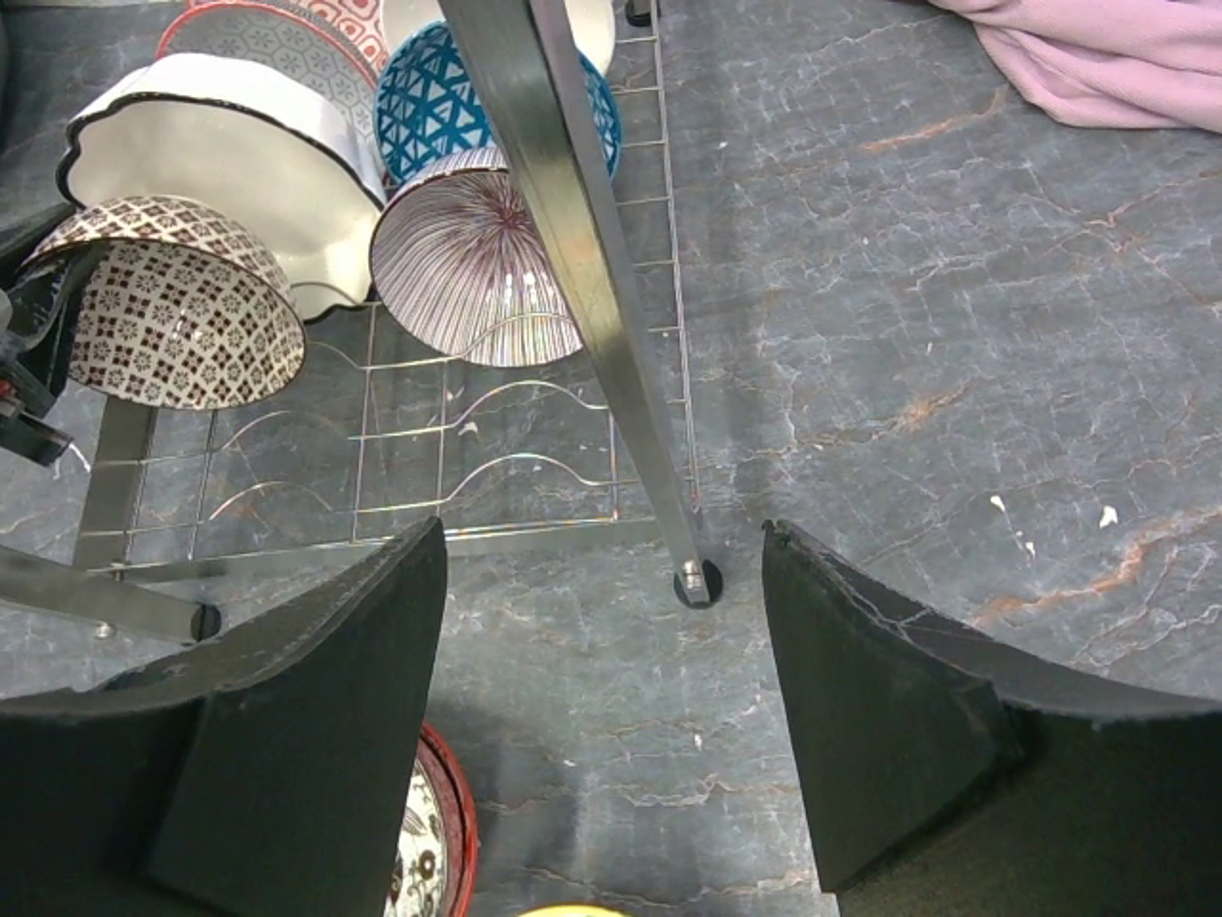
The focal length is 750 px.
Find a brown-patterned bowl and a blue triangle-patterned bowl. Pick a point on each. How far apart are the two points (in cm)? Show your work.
Brown-patterned bowl: pixel (188, 323), depth ~ 35.0 cm
Blue triangle-patterned bowl: pixel (430, 115), depth ~ 32.8 cm
Offset across the image ~ 14.9 cm
Depth offset = 35.0 - 32.8 = 2.2 cm
Total distance = sqrt(offset across the image**2 + depth offset**2) = sqrt(14.9**2 + 2.2**2) = 15.1 cm
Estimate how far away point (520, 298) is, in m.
0.366
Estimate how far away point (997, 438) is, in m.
0.359
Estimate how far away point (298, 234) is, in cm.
36.1
